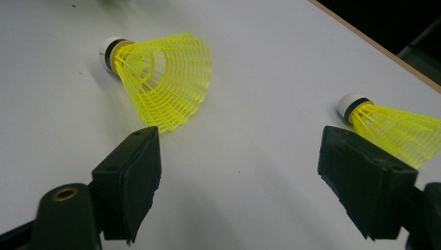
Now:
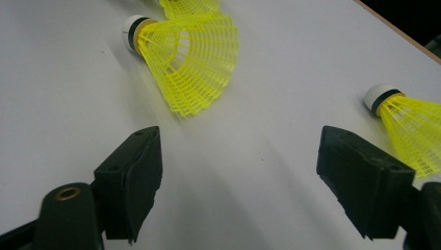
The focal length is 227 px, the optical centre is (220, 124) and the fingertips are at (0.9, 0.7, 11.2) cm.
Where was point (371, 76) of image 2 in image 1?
[344, 85]
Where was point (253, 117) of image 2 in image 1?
[230, 130]
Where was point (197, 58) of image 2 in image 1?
[173, 76]
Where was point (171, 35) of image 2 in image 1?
[147, 56]
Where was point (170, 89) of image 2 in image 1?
[147, 107]
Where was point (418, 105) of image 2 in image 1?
[384, 112]
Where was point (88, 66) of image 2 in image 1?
[66, 87]
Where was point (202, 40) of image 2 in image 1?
[177, 59]
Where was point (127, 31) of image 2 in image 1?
[103, 53]
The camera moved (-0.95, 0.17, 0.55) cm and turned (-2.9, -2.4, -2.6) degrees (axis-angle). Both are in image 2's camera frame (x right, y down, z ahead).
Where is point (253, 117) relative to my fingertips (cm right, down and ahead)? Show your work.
In image 1: (230, 130)
Lens distortion: small
With the camera's turn undone = (230, 130) rotated by (2.9, 2.4, 2.6) degrees = (240, 119)
Disparity in x = 240 - 253 = -13 px
Pixels from centre = 240 - 220 = 20 px
Depth = (focal length * move right - pixels from centre * move ahead) / disparity = (227 * (-0.95) - 20 * 0.55) / (-13) = (-215.65 - 11) / (-13) = -226.65 / (-13) = 17.4 cm
Right of the camera = (x - centre x) * depth / focal length = (253 - 220) * 17.4 / 227 = 2.5 cm
Down from the camera = (y - centre y) * depth / focal length = (117 - 124) * 17.4 / 227 = -0.5 cm
Offset = (right, down, depth) - fingertips = (2.5, -0.5, 17.4) - (0.9, 0.7, 11.2) = (1.6, -1.2, 6.2) cm
Between the fingers? no
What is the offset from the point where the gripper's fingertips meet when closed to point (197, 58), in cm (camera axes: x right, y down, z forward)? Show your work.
In image 1: (173, 76)
Lens distortion: small
With the camera's turn undone = (173, 76) rotated by (2.9, 2.4, 2.6) degrees = (185, 62)
Disparity in x = 185 - 197 = -12 px
Pixels from centre = 185 - 220 = -35 px
Depth = (focal length * move right - pixels from centre * move ahead) / disparity = (227 * (-0.95) - (-35) * 0.55) / (-12) = (-215.65 - (-19.25)) / (-12) = -196.4 / (-12) = 16.4 cm
Right of the camera = (x - centre x) * depth / focal length = (197 - 220) * 16.4 / 227 = -1.7 cm
Down from the camera = (y - centre y) * depth / focal length = (58 - 124) * 16.4 / 227 = -4.8 cm
Offset = (right, down, depth) - fingertips = (-1.7, -4.8, 16.4) - (0.9, 0.7, 11.2) = (-2.6, -5.5, 5.2) cm
Between the fingers? no
